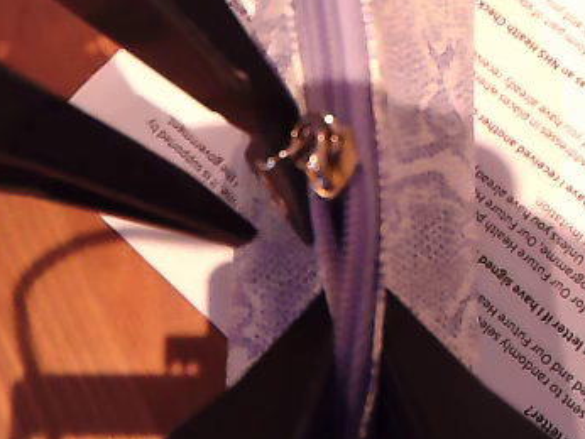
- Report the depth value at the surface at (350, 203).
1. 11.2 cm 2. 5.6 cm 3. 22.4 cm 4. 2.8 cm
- 1.
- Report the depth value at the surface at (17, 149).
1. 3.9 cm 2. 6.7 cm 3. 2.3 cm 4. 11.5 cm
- 4.
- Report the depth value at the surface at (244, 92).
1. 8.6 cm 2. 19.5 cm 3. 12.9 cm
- 3.
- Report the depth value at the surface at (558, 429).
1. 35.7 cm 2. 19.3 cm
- 2.
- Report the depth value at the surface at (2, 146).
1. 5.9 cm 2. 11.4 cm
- 2.
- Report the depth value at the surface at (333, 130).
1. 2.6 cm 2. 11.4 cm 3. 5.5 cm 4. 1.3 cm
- 2.
